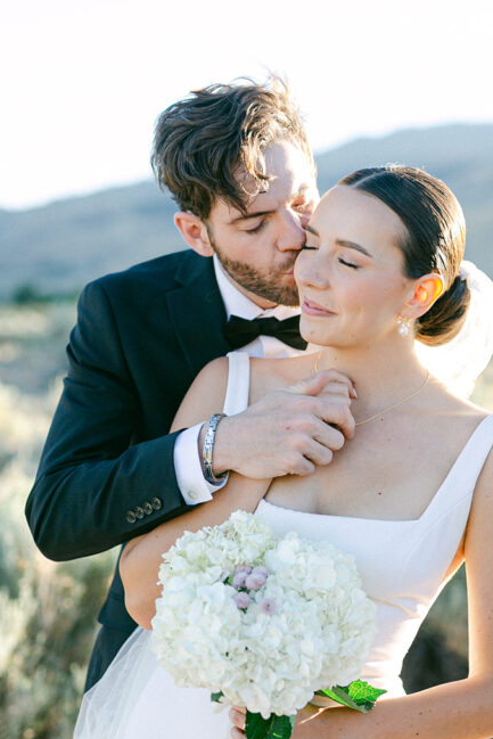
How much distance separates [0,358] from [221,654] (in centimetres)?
1377

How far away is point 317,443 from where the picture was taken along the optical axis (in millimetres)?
2123

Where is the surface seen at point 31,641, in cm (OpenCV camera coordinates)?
(-109, 137, 495)

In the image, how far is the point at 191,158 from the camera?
2.76 metres

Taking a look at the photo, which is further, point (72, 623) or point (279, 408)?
point (72, 623)

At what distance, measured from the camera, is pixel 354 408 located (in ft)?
7.66

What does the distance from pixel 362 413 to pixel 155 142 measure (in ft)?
3.74

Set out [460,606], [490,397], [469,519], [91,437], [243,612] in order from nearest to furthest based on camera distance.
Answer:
[243,612], [469,519], [91,437], [460,606], [490,397]

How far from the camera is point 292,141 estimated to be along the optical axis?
2.83m

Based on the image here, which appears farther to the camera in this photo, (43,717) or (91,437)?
(43,717)

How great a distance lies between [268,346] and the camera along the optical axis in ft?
8.77

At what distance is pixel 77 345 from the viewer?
2.77m

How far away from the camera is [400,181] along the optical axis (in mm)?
2232

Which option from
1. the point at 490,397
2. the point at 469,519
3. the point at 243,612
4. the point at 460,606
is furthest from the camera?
the point at 490,397

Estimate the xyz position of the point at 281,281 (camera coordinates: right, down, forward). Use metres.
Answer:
(0.10, -0.24, 2.71)

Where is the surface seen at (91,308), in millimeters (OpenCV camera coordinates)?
(-433, -172, 2765)

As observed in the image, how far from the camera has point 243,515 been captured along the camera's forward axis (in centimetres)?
194

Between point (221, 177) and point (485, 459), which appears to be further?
point (221, 177)

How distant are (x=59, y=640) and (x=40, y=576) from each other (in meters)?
0.35

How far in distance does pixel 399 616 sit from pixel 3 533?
3.64 meters

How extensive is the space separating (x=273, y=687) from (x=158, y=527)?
0.66 m

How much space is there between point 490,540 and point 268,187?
1.16 meters

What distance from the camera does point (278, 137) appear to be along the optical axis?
9.14 feet
